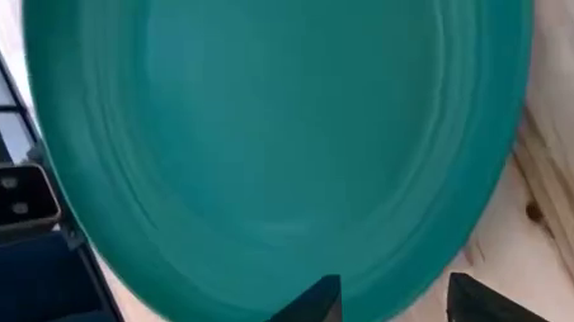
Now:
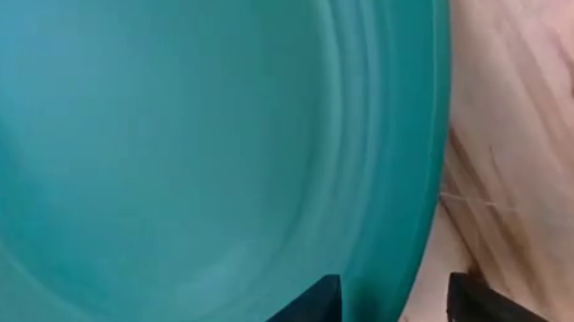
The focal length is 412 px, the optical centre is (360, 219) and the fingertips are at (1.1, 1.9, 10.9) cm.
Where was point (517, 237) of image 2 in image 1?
[569, 180]
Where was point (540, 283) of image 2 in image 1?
out of view
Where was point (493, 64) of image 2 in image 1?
[557, 51]
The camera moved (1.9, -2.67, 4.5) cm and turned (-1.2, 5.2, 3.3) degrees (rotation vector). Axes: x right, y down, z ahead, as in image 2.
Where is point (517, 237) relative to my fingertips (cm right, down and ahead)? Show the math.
Match in image 1: (569, 180)
Lens distortion: small
Corrected for the turn = (569, 180) rotated by (1.2, -5.2, -3.3) degrees = (522, 163)
Shift in y = 163 − 237 = -74 px
Pixels from centre = 163 − 219 = -56 px
Depth = (focal length × move down − pixels from centre × move ahead) / shift = (412 × (-2.67) − (-56) × 4.5) / (-74) = (-1100.04 − (-252)) / (-74) = -848.04 / (-74) = 11.5 cm
Right of the camera = (x − centre x) × depth / focal length = (517 − 360) × 11.5 / 412 = 4.4 cm
Down from the camera = (y − centre y) × depth / focal length = (237 − 219) × 11.5 / 412 = 0.5 cm
Offset = (right, down, depth) − fingertips = (4.4, 0.5, 11.5) − (1.1, 1.9, 10.9) = (3.3, -1.4, 0.6) cm
Would closing now pinch that exact spot? maybe
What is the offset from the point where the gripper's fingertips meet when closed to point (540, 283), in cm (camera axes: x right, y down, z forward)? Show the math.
Match in image 1: out of view, so can't triangulate
Depth ≈ 11.1 cm
Right of the camera = (x − centre x) × depth / focal length = (540 − 360) × 11.1 / 412 = 4.8 cm
Down from the camera = (y − centre y) × depth / focal length = (283 − 219) × 11.1 / 412 = 1.7 cm
Offset = (right, down, depth) − fingertips = (4.8, 1.7, 11.1) − (1.1, 1.9, 10.9) = (3.7, -0.2, 0.2) cm
Would closing now pinch that exact spot? maybe
